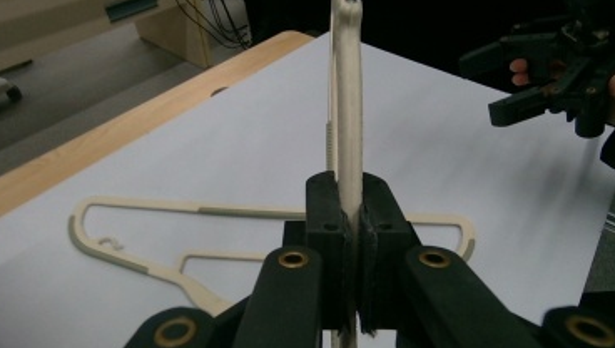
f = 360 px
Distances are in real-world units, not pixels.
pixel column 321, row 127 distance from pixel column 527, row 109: 25 cm
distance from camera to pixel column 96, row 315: 31 cm
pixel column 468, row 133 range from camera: 48 cm
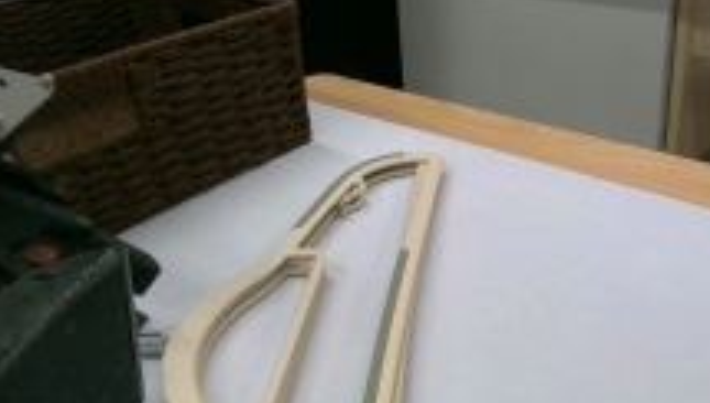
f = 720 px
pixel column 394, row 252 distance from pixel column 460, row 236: 4 cm
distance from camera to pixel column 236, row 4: 60 cm
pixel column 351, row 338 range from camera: 38 cm
